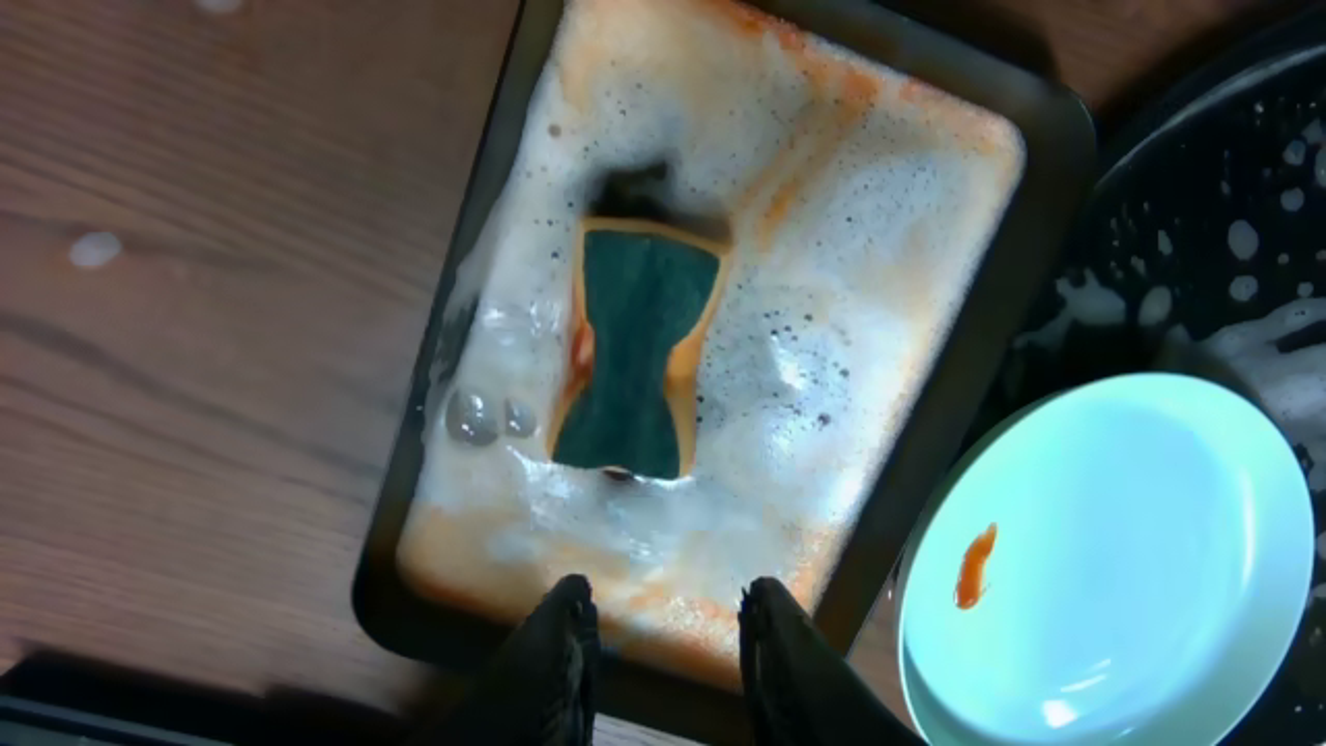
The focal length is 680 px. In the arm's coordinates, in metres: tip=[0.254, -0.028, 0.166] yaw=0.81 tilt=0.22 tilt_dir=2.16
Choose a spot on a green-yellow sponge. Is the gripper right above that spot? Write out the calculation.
Green-yellow sponge: pixel (630, 355)
Spot straight below the gripper: (645, 368)
Gap right in the image ≈ -0.005 m
Gap up in the image ≈ 0.005 m
Image right, in the arm's axes = (cos(yaw), sin(yaw)) = (cos(0.81), sin(0.81)) = (0.689, 0.724)
Image up, in the arm's axes = (-sin(yaw), cos(yaw)) = (-0.724, 0.689)
Move = gap right × image right + gap up × image up = -0.005 × (0.689, 0.724) + 0.005 × (-0.724, 0.689) = (-0.007, 0.000) m
Goal = tip + move = (0.254, -0.028) + (-0.007, 0.000) = (0.247, -0.028) m
Length of the move = √((-0.007)² + 0.000²) = 0.007 m
Lined up (within 0.02 m)? 0.007 < 0.02, so yes
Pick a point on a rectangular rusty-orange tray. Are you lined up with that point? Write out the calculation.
Rectangular rusty-orange tray: pixel (871, 208)
Spot straight below the gripper: (645, 368)
Gap right in the image ≈ 0.084 m
Gap up in the image ≈ 0.057 m
Image right, in the arm's axes = (cos(yaw), sin(yaw)) = (cos(0.81), sin(0.81)) = (0.689, 0.724)
Image up, in the arm's axes = (-sin(yaw), cos(yaw)) = (-0.724, 0.689)
Move = gap right × image right + gap up × image up = 0.084 × (0.689, 0.724) + 0.057 × (-0.724, 0.689) = (0.017, 0.100) m
Goal = tip + move = (0.254, -0.028) + (0.017, 0.100) = (0.271, 0.072) m
Length of the move = √(0.017² + 0.100²) = 0.101 m
Lined up (within 0.02 m)? 0.101 ≥ 0.02, so no
